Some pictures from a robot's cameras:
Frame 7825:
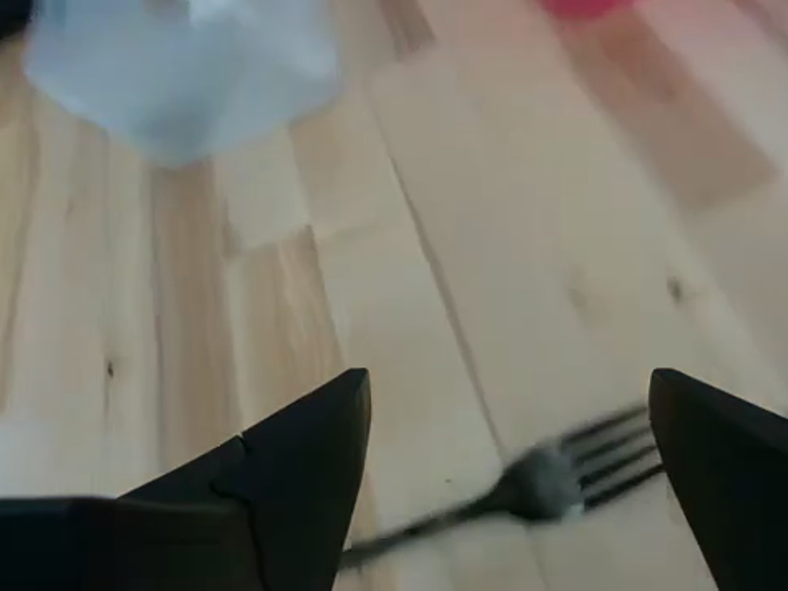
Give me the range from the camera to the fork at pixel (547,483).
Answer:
Roughly 165 millimetres from the viewpoint.
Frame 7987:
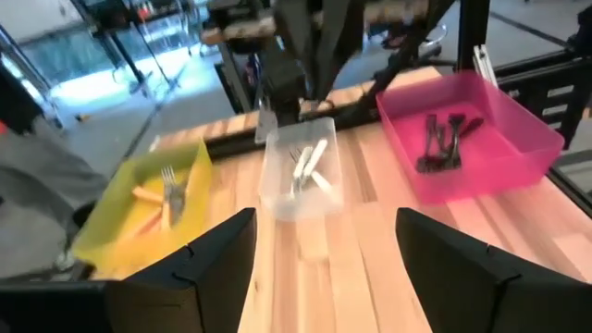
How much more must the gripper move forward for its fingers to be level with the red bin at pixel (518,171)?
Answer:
I'd say 268 millimetres.
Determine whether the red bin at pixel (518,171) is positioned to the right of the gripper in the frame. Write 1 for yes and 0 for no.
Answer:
1
